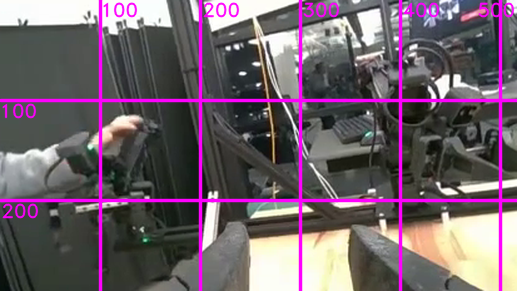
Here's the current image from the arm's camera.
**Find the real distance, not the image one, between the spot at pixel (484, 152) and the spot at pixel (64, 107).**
Roughly 251cm in a straight line.

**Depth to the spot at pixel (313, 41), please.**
Around 397cm.

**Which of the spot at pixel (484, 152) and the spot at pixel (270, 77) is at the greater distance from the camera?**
The spot at pixel (270, 77) sits farther back.

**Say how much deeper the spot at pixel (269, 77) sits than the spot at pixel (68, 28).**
My estimate is 119cm.

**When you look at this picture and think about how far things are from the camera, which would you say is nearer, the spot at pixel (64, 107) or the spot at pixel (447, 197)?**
The closer one is the spot at pixel (447, 197).

